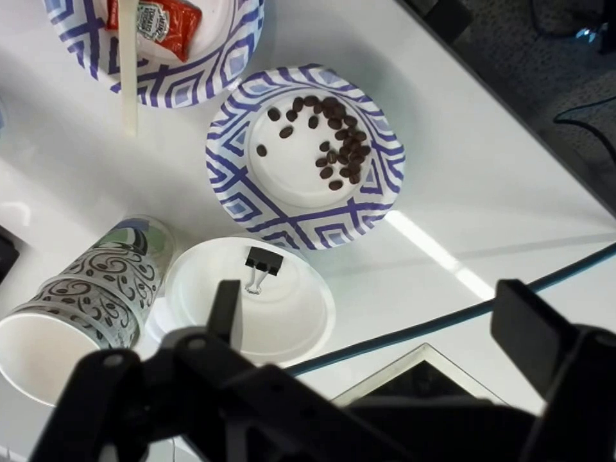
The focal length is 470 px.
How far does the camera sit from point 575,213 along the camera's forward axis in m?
0.390

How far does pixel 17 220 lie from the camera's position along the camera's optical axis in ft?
1.493

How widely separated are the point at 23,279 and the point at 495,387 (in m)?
0.518

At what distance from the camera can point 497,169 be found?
37.6cm

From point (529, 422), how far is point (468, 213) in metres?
0.325

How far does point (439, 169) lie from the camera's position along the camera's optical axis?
38.1cm

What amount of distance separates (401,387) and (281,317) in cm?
16.9

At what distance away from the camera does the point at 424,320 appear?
46.2cm

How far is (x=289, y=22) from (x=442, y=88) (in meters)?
0.120

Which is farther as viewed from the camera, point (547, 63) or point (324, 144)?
point (547, 63)

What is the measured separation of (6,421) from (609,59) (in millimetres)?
1385

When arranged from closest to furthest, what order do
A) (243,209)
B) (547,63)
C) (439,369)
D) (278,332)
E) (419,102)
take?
(419,102) < (243,209) < (278,332) < (439,369) < (547,63)

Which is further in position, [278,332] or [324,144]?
[278,332]

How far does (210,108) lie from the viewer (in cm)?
37.2

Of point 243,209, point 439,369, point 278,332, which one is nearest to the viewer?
point 243,209

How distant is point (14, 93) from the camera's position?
15.08 inches

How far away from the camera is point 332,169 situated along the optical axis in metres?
0.389

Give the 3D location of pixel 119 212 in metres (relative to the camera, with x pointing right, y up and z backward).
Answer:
(-0.178, 0.018, -0.436)

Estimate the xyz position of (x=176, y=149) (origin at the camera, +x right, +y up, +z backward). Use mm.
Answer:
(-112, 69, -395)

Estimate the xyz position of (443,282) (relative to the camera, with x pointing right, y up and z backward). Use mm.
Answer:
(123, -47, -436)

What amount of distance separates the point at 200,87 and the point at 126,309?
0.171 metres

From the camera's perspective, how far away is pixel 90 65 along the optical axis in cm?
32.6
